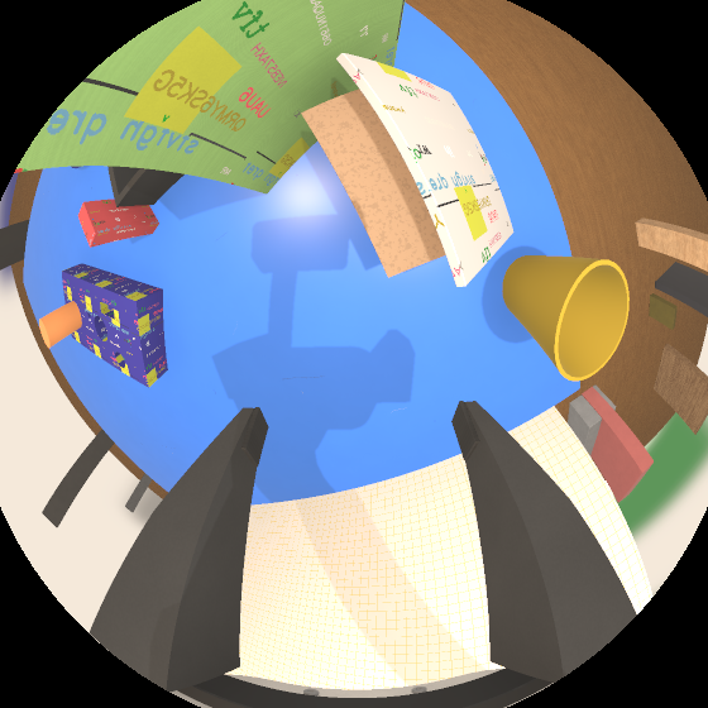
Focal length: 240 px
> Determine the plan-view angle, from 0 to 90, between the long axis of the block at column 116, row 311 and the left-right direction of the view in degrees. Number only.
19
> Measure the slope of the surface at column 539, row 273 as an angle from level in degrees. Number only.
82
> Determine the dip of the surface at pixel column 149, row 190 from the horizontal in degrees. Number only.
90
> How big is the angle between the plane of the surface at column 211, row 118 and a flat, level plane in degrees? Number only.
90
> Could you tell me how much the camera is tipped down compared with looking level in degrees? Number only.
61
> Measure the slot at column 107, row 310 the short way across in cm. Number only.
1.4
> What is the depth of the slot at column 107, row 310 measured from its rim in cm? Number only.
1.1
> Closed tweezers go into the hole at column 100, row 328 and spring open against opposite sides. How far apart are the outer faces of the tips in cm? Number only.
3.3
